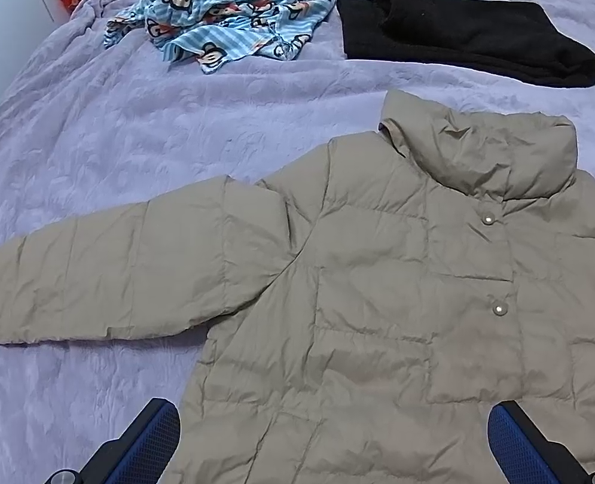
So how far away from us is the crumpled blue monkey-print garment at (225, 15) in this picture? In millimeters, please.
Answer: 603 mm
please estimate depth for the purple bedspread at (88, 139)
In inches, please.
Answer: 20.2 in
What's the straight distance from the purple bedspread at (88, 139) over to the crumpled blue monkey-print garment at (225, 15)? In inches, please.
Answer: 13.3 in
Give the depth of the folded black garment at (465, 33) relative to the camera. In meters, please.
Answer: 0.520 m
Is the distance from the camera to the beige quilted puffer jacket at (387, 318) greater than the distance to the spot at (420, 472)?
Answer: Yes
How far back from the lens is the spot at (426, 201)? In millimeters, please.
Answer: 358 mm
